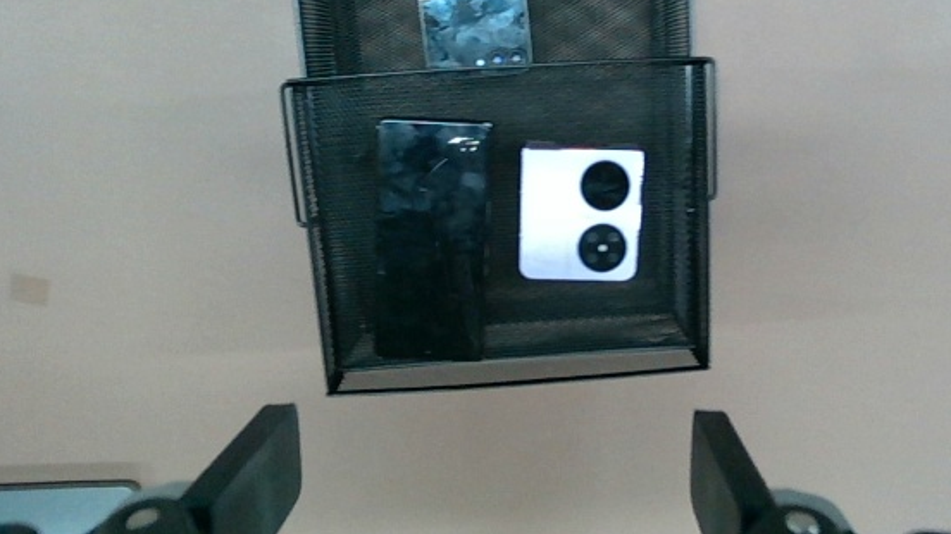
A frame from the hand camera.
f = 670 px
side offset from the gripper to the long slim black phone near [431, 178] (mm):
left: 59
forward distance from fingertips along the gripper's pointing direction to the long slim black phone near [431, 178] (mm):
265
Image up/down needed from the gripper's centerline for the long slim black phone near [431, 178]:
up
